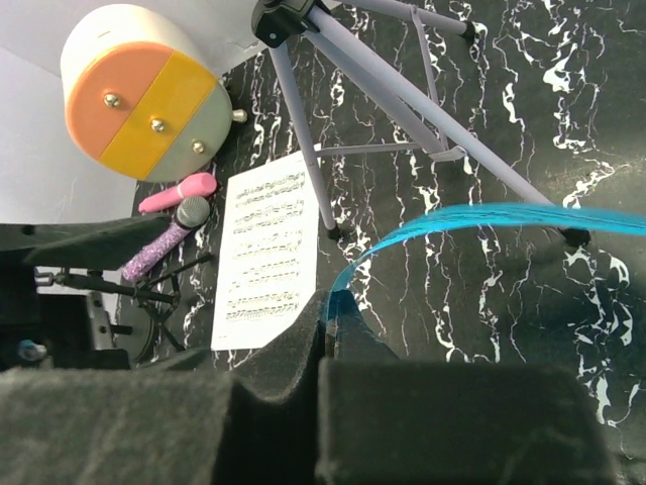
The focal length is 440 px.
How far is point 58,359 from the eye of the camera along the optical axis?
0.929ft

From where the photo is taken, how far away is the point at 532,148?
45.3 cm

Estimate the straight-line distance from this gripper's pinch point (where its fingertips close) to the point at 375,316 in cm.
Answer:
38.3

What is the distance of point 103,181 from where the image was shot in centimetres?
98.5

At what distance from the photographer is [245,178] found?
0.759m

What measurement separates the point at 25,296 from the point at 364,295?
13.78 inches

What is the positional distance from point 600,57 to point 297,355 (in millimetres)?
499

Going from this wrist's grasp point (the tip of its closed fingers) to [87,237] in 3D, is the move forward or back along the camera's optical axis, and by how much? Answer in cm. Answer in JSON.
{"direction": "forward", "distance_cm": 13.4}

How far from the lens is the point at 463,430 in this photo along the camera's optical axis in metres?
0.030

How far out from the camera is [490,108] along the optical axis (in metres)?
0.496

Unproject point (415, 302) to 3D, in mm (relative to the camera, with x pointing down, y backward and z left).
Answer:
(68, -493, -106)

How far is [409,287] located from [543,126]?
22.7 cm

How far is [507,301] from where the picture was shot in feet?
1.401

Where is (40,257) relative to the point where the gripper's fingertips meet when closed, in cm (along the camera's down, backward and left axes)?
(-1.0, -13.4, 17.8)

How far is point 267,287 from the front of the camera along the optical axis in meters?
0.651

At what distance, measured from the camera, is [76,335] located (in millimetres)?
308

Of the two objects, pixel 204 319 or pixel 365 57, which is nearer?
pixel 365 57

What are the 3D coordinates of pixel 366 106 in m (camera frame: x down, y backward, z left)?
(-0.193, -0.622, -0.063)

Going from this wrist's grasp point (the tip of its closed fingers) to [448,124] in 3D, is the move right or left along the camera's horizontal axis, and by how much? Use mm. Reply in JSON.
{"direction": "right", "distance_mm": 95}

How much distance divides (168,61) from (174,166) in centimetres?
18.3

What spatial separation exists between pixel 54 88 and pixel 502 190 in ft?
3.066

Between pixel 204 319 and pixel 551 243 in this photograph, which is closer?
pixel 551 243

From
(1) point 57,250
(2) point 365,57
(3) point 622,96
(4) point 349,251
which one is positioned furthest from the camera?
(4) point 349,251

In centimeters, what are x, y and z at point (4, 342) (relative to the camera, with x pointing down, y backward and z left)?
(6.0, -27.4, 19.1)

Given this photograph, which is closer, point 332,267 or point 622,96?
point 622,96

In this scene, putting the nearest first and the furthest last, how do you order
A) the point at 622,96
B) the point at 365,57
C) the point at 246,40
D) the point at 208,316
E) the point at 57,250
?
the point at 57,250 < the point at 365,57 < the point at 622,96 < the point at 208,316 < the point at 246,40
